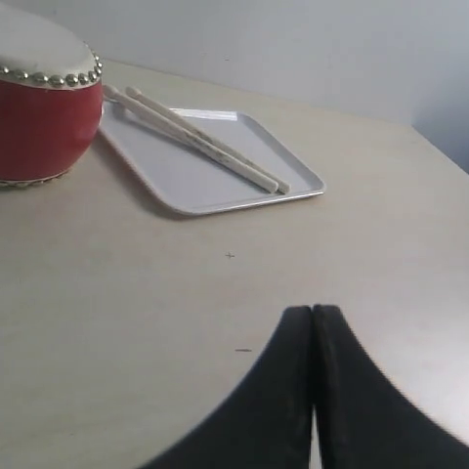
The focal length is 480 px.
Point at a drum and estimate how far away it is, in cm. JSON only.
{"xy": [49, 88], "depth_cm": 34.1}
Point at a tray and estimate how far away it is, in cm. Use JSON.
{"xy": [188, 183], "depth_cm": 50.2}
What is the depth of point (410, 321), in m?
0.493
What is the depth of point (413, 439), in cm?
6.5
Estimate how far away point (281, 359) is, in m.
0.090
